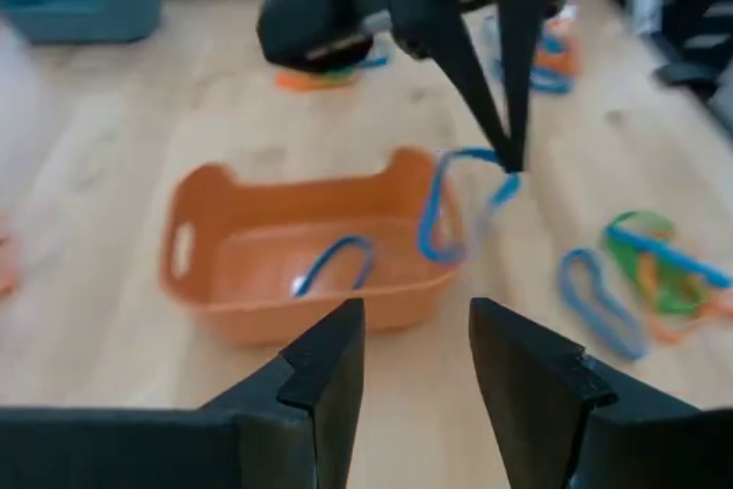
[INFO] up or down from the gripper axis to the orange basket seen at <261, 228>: Down.
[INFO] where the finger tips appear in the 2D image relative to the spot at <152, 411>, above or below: Above.
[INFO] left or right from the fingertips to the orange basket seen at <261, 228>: Left.
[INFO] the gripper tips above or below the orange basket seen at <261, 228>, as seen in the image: Below.
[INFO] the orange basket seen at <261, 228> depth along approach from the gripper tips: 0.18m.
